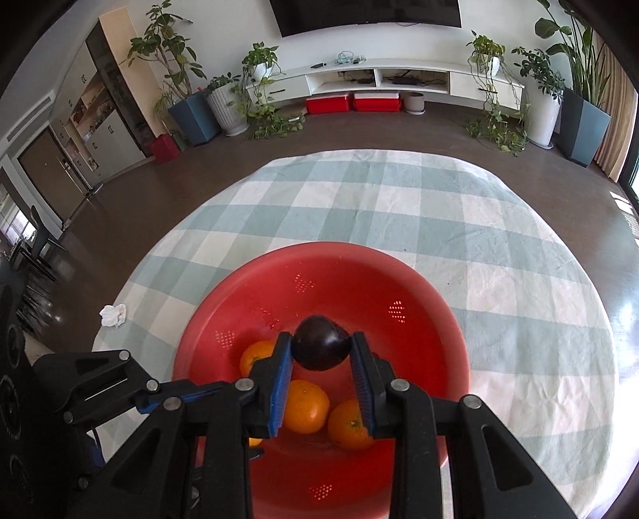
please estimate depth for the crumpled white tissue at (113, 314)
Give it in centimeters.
About 25.1 centimeters
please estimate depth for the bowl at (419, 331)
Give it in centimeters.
About 14.9 centimeters
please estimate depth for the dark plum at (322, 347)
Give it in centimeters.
About 10.6 centimeters
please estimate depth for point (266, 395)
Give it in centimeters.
About 7.6 centimeters
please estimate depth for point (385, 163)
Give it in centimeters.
About 31.9 centimeters
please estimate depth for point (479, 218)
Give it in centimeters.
About 23.2 centimeters
